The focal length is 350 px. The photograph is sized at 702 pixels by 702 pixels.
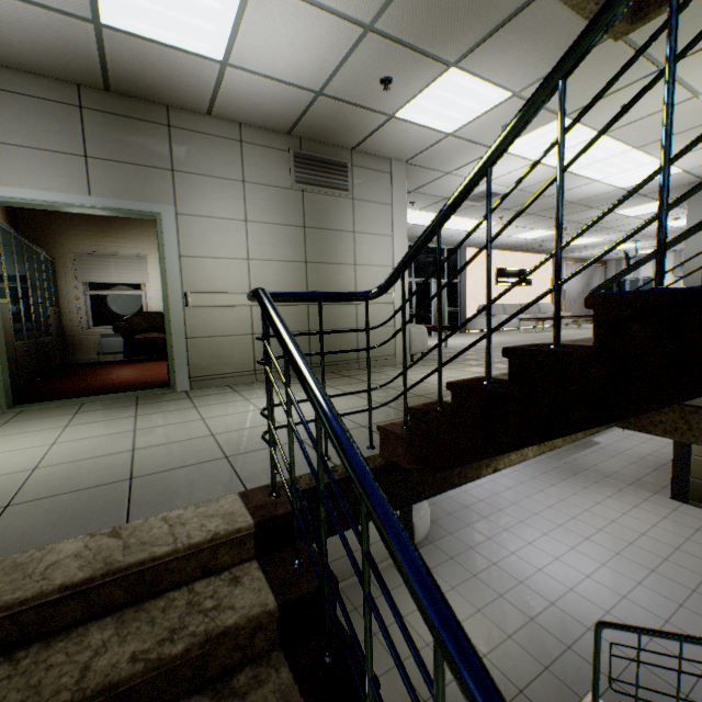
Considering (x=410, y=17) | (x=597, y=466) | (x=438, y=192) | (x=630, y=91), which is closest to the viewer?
(x=410, y=17)

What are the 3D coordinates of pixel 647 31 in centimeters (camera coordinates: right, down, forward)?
(267, -288, 316)

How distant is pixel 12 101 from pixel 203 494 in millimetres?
4333

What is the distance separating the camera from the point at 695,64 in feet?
11.9

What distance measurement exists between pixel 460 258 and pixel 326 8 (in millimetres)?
11536

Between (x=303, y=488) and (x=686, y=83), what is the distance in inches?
232

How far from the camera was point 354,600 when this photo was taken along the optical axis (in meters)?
5.38

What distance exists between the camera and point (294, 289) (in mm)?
4941

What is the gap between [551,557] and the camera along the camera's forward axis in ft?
20.2

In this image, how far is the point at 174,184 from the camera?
162 inches

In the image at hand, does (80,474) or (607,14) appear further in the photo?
(80,474)

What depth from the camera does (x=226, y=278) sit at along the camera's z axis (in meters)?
4.47

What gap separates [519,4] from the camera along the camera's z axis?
9.32 feet

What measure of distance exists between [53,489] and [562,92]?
9.25ft

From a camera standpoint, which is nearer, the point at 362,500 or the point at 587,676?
the point at 362,500

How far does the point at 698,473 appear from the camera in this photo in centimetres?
746

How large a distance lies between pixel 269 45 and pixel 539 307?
15.7 metres

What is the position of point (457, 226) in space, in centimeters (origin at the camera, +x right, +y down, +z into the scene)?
(309, -360, 1015)

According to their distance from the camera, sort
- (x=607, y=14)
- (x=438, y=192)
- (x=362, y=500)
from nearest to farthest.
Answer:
1. (x=362, y=500)
2. (x=607, y=14)
3. (x=438, y=192)

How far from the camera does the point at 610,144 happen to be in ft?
17.5

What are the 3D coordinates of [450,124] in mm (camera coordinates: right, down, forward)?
(1305, -2977, 4613)

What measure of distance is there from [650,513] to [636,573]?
229 cm

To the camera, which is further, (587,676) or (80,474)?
(587,676)
